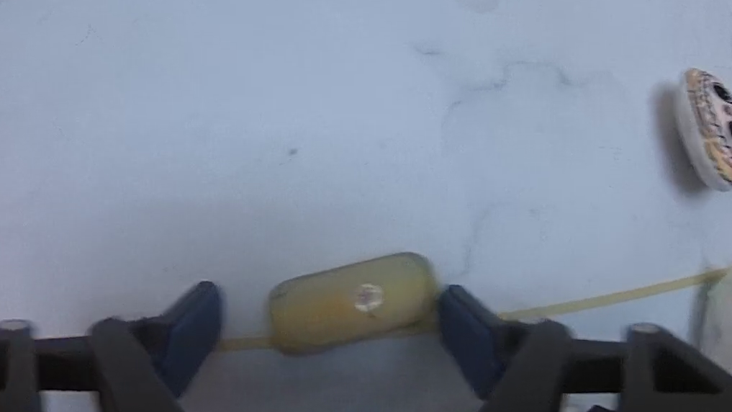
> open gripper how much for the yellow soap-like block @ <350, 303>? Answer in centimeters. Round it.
About 2 centimeters across.
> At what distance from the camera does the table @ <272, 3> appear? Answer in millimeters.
I'd estimate 211 millimeters.
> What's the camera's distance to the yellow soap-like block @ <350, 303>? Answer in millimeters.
It's 153 millimeters away.
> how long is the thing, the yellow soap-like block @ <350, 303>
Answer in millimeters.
That's around 52 millimeters.
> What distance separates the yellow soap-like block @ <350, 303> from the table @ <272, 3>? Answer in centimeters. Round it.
Looks like 12 centimeters.
